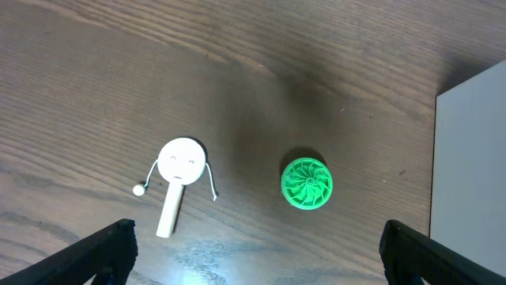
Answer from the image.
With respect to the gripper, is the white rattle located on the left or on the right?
Left.
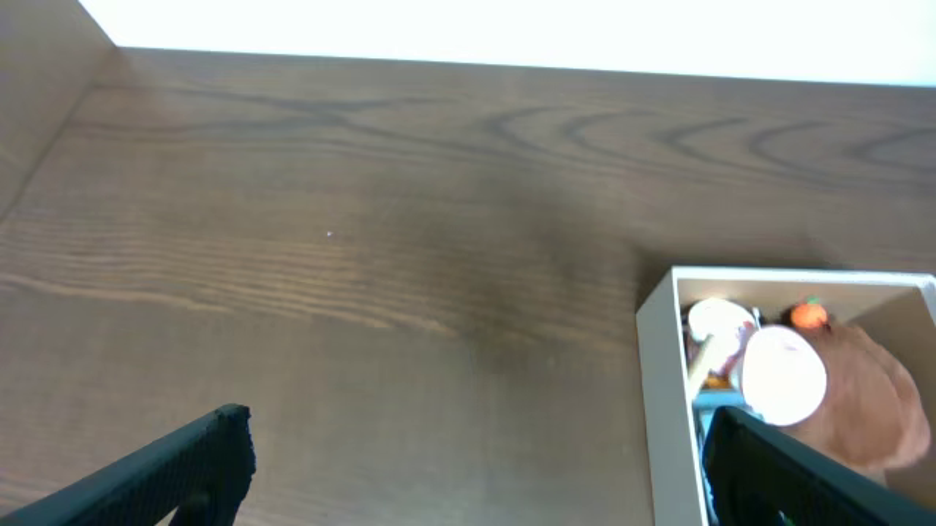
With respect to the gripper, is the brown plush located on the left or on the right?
Right.
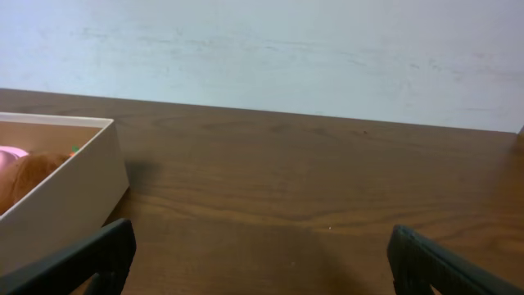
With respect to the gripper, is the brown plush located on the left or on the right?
Left.
